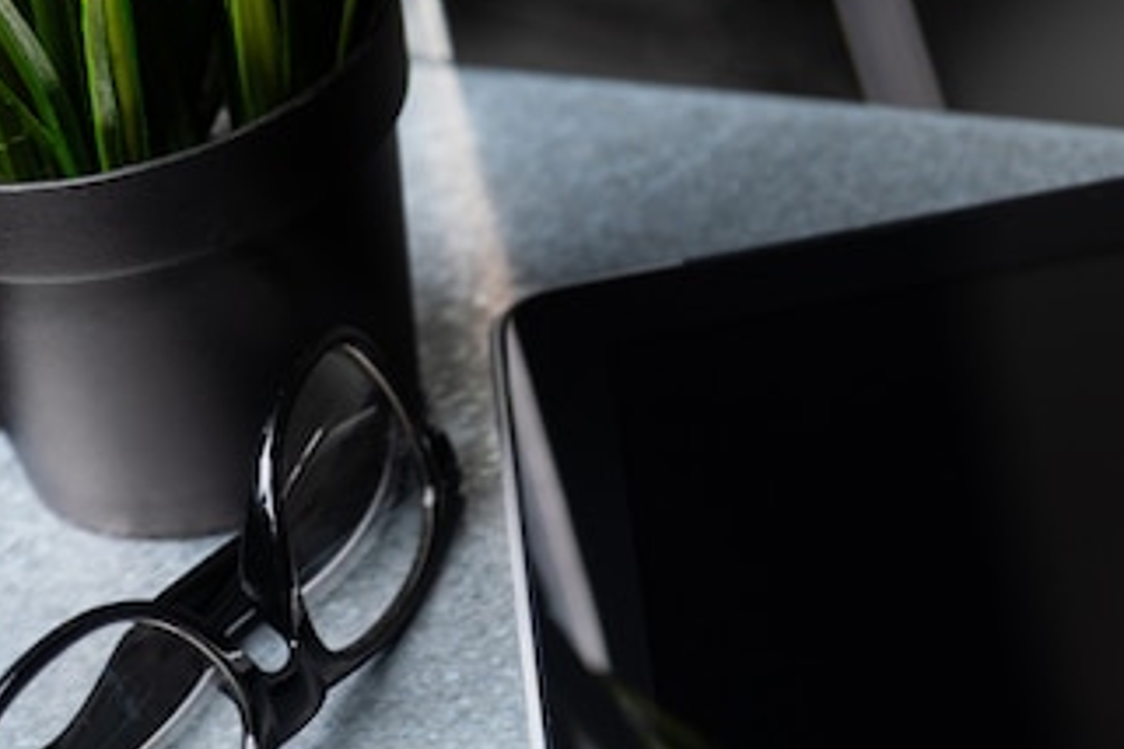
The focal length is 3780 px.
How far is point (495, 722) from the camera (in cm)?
61.3
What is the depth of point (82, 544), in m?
0.661
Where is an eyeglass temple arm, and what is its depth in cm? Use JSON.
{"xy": [103, 719], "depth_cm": 61.5}
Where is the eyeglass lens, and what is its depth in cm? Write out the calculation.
Position in the image: (351, 502)
Opposite edges: (344, 348), (355, 649)
Size in the image = sqrt((355 - 344)^2 + (649 - 348)^2) = 301 px
True size: about 5.1 cm
Depth = focal length * true size / size in the image = 3780 * 5.1 / 301 = 64.0 cm
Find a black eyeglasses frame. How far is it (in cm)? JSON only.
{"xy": [201, 635], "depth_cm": 59.8}
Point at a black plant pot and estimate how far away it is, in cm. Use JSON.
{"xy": [173, 295], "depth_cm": 61.1}
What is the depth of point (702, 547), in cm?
59.6
